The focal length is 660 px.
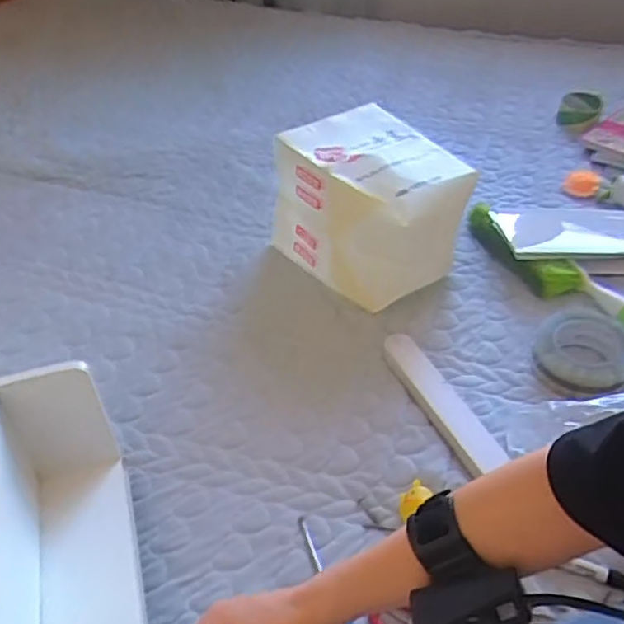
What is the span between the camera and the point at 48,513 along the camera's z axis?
653 millimetres

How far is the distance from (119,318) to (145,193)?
30.8 cm

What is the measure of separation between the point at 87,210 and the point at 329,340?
0.502 meters

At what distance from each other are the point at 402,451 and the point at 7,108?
1.092m

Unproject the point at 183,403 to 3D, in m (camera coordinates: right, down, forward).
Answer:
(-0.154, 0.110, 0.792)

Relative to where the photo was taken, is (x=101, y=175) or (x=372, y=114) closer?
(x=372, y=114)

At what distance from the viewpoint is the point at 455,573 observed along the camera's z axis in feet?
1.342

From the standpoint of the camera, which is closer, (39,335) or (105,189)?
(39,335)

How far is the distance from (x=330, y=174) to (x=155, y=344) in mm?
316

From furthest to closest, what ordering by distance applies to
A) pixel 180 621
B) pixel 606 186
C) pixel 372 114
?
pixel 606 186 → pixel 372 114 → pixel 180 621

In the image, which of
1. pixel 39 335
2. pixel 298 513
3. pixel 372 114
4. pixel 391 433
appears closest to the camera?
pixel 298 513

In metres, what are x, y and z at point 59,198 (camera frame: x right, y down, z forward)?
(-0.419, -0.188, 1.123)

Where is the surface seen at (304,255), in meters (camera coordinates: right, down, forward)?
(-0.010, -0.081, 0.960)

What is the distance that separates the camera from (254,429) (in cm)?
75.7

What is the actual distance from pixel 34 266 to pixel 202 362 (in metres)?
0.332

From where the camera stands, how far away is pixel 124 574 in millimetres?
614

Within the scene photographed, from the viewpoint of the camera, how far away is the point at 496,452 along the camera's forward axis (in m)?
0.720

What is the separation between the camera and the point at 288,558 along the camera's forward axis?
631mm

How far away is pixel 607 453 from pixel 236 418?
497 mm

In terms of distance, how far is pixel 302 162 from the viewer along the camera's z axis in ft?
2.924

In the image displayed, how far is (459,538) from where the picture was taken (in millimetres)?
413

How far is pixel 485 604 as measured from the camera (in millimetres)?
380

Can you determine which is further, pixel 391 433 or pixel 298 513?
pixel 391 433
